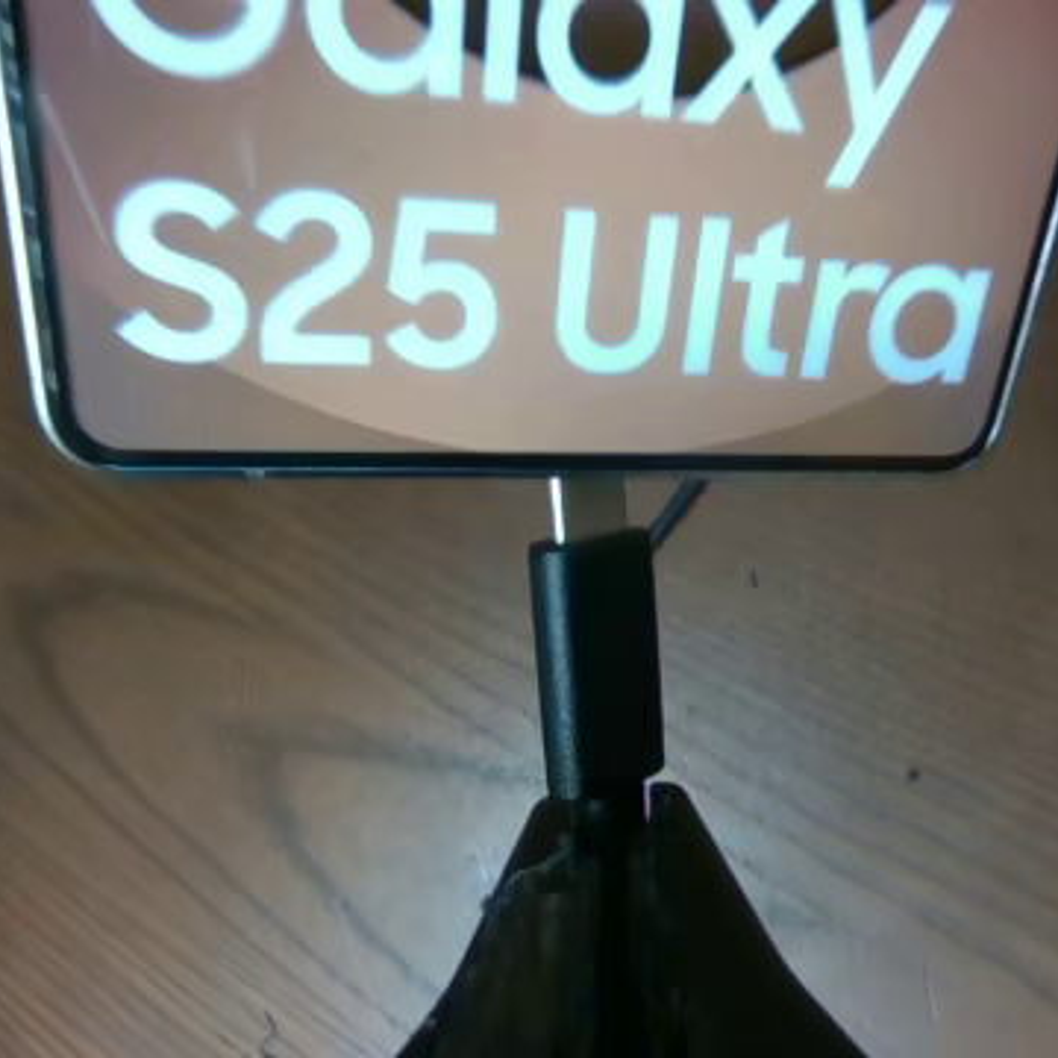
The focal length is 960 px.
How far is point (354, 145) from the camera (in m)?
0.063
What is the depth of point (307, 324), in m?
0.067
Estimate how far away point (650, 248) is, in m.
0.070
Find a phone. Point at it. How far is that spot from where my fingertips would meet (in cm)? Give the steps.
Where the fingertips would meet: pixel (582, 875), depth ≈ 9.5 cm
Phone: pixel (439, 236), depth ≈ 6.6 cm
Ahead = object depth − fingertip depth = 6.6 − 9.5 = -2.9 cm
Right of the fingertips ≈ -1.0 cm
Down from the fingertips ≈ -5.5 cm
Straight-line distance = √(ahead² + right² + down²) = √((-2.9)² + (-1.0)² + (-5.5)²) = 6.3 cm
